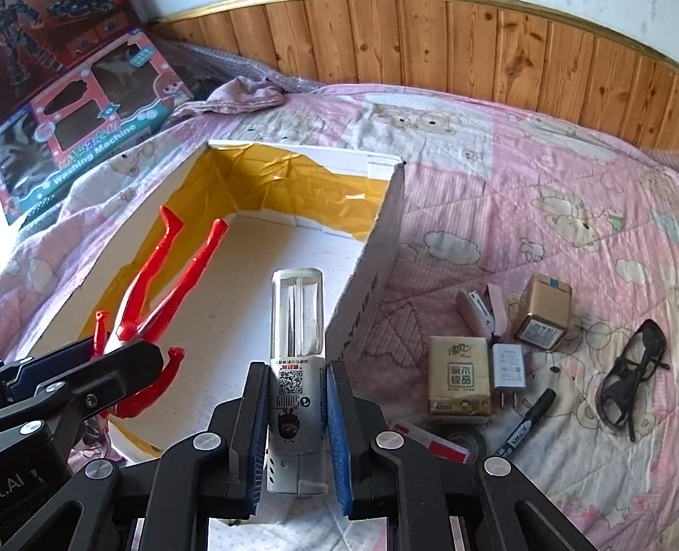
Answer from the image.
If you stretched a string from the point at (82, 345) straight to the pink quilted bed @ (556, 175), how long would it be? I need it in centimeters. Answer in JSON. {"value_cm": 60.7}
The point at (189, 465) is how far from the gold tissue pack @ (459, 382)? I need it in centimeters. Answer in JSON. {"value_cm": 25.1}
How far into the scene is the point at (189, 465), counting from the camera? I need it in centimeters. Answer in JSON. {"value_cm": 6.6}
